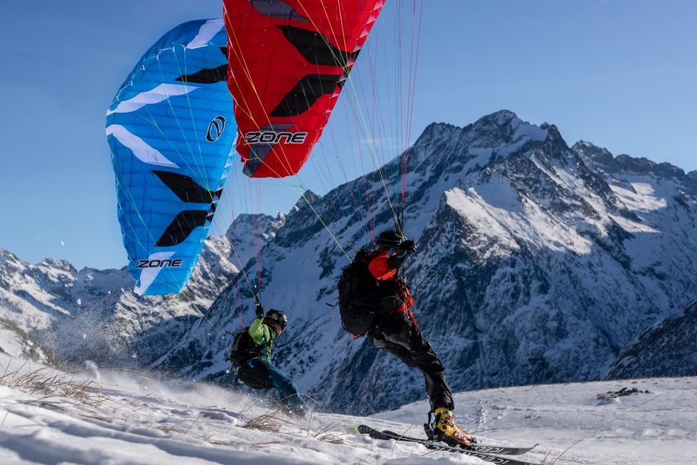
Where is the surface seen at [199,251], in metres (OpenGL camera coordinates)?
(-4.49, -0.56, -17.54)

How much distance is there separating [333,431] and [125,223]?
39.5 ft

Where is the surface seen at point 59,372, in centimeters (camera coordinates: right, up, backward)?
(-258, -124, -519)

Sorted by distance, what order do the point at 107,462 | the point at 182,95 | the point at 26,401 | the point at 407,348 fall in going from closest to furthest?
1. the point at 107,462
2. the point at 26,401
3. the point at 407,348
4. the point at 182,95

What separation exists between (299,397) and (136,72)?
36.2ft

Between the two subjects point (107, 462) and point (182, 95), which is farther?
point (182, 95)

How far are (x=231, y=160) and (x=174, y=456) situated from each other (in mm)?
15457

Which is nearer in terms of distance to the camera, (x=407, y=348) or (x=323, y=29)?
(x=407, y=348)

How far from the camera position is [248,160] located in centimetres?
1172

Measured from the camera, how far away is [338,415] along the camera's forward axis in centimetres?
1004

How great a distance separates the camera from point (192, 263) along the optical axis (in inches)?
699

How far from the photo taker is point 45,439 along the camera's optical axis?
2.46 metres

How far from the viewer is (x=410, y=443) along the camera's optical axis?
16.7ft

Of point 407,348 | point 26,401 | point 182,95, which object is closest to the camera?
point 26,401

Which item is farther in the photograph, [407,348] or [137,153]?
[137,153]

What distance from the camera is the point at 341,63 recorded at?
36.5 feet

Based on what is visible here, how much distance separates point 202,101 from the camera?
52.2ft

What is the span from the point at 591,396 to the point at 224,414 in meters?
11.4

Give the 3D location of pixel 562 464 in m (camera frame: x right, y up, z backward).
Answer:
(1.87, -2.03, -5.08)

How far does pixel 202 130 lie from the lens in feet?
52.9

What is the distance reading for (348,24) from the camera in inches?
429

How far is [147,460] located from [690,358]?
7848 centimetres

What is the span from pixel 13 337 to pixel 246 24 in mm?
45636
